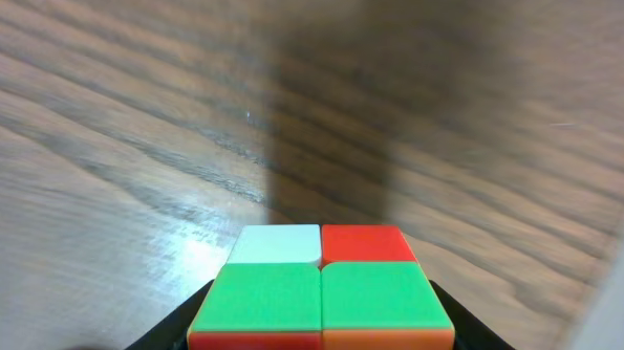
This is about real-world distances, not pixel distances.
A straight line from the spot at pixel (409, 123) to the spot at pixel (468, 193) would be 4.1 cm long.
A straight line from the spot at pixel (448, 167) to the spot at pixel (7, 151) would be 17.7 cm long.
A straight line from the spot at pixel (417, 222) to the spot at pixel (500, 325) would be 6.9 cm long.
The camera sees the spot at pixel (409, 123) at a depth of 13.9 cm.
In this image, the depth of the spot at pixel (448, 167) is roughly 14.3 cm.
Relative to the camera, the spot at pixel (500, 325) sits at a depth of 15.9 cm.
